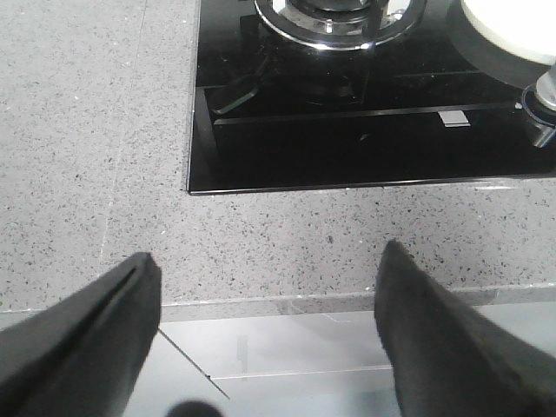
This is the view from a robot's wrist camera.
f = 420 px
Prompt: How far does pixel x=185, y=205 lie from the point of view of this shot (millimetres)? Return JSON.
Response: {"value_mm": 333}

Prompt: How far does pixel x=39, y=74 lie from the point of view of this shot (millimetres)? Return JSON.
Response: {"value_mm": 414}

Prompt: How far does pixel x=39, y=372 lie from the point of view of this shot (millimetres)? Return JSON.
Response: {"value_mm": 63}

